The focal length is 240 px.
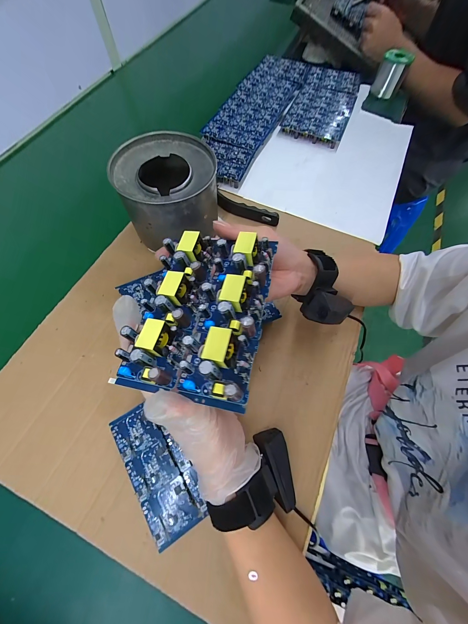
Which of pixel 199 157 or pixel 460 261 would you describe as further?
pixel 199 157

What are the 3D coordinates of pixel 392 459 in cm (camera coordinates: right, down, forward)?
(21.3, 19.9, 31.9)

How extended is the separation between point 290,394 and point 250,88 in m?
0.714

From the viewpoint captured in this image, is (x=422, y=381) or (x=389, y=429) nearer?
(x=422, y=381)

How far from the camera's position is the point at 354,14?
0.666 metres

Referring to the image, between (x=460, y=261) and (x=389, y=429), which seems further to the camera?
(x=389, y=429)

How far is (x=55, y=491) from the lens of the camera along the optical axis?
0.258 m

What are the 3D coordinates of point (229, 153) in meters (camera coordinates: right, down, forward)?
(-0.009, -0.320, 0.478)

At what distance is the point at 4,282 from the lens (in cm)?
44.0

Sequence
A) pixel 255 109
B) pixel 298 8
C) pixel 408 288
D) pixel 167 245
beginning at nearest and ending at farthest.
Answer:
pixel 167 245 < pixel 408 288 < pixel 255 109 < pixel 298 8

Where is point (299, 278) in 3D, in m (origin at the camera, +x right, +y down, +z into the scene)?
(0.072, -0.037, 0.261)

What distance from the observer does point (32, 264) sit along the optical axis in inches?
17.59

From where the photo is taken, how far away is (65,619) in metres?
0.232

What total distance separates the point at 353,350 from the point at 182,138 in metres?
0.389

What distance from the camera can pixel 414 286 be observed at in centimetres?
30.6

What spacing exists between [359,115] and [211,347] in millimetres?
733

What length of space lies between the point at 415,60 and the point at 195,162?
25.81 inches

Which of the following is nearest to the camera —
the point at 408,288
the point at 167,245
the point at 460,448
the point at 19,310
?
the point at 167,245

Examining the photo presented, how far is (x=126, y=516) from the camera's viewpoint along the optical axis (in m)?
0.250

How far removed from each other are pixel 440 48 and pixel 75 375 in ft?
3.292

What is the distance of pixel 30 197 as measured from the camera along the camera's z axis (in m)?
0.389

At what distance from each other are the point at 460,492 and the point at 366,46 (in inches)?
38.95

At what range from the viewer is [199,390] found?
0.149 metres
